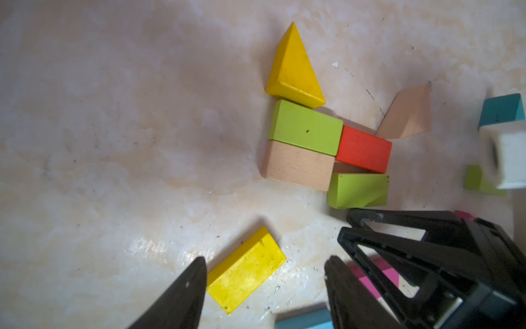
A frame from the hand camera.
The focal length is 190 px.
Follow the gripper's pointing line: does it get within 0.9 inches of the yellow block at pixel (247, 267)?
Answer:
No.
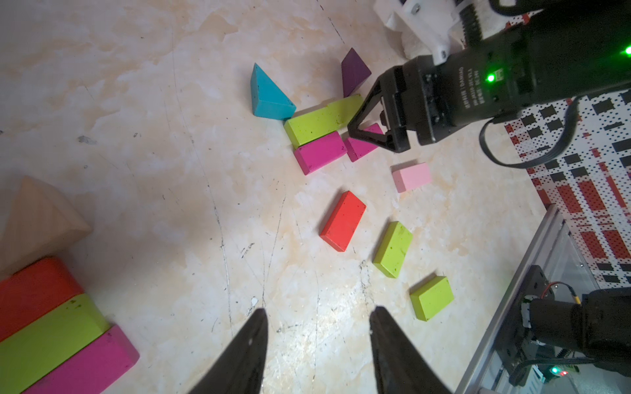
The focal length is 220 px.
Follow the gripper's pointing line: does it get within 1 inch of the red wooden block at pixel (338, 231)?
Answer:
No.
